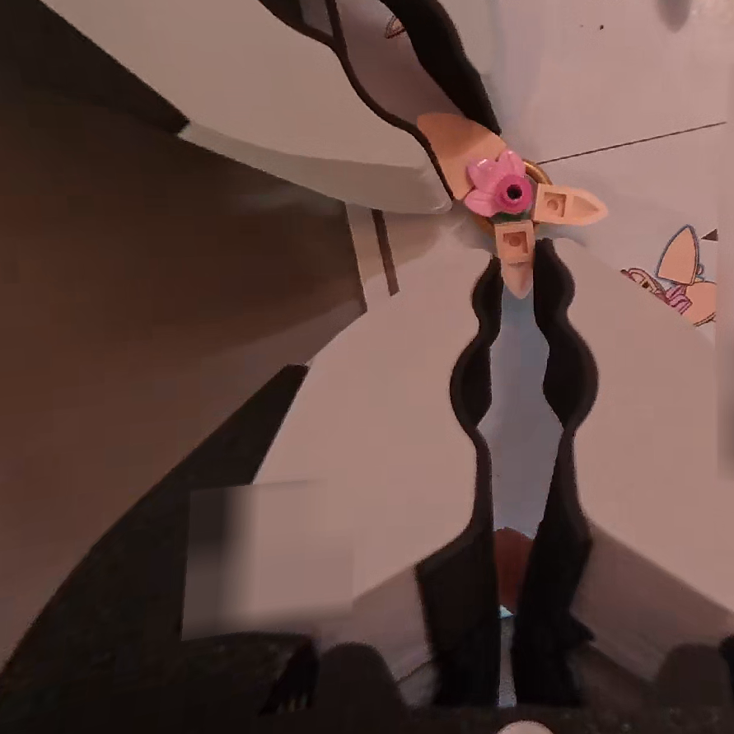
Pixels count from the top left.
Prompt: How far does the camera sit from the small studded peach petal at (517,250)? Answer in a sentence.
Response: The small studded peach petal at (517,250) sits 14.2cm from the camera.

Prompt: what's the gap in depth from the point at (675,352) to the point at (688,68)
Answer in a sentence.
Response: Compared with the point at (675,352), the point at (688,68) is farther from the lens by 4.6cm.

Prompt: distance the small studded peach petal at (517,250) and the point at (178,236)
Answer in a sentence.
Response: The estimated distance from the point at (178,236) to the small studded peach petal at (517,250) is 7.9cm.

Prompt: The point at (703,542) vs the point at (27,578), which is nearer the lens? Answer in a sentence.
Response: The nearer to the camera, of the point at (703,542) and the point at (27,578), is the point at (703,542).

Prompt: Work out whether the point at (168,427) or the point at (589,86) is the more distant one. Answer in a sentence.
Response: Of the point at (168,427) and the point at (589,86), the one with the larger depth is the point at (168,427).

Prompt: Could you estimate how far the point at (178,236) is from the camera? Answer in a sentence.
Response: The point at (178,236) appears at a camera distance of 16.7cm.

